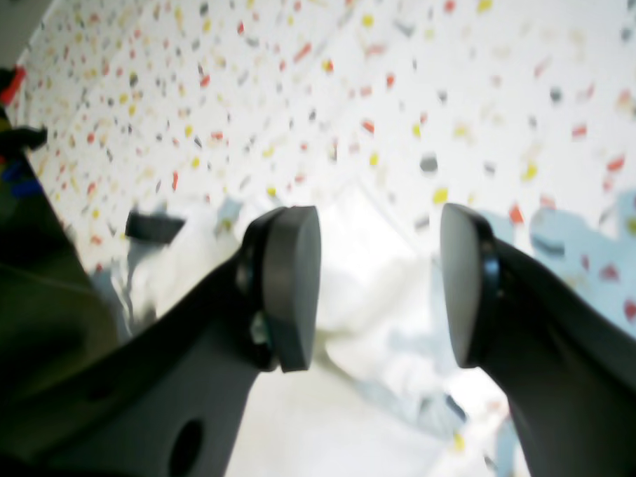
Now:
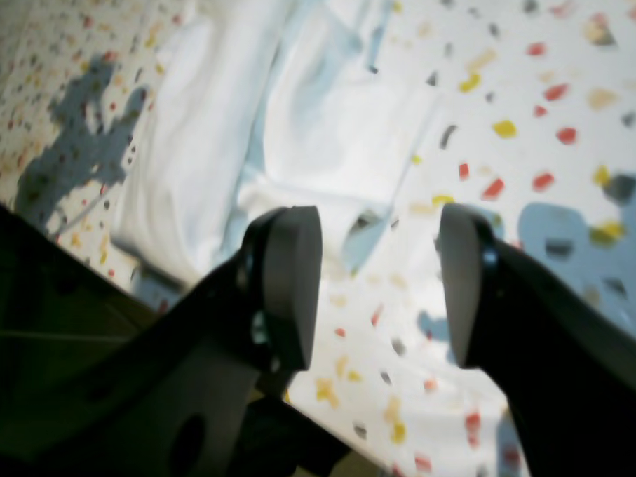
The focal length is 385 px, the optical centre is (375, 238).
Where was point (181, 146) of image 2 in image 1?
hidden
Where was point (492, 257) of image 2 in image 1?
on the gripper
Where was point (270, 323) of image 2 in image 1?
on the gripper
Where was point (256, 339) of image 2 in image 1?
on the gripper
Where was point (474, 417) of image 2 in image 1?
out of view
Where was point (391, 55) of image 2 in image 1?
hidden
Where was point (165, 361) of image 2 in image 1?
on the gripper
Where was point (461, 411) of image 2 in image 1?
out of view
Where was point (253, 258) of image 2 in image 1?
on the gripper
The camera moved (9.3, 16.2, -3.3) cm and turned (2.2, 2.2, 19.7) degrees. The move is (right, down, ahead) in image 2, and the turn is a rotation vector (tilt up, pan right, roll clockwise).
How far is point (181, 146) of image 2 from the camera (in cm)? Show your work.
Same point in image 1: hidden, so can't triangulate
Depth by eye: about 29.0 cm
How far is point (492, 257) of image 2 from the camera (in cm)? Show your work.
Same point in image 1: it moves with the camera, so can't triangulate
Depth by eye: about 8.3 cm
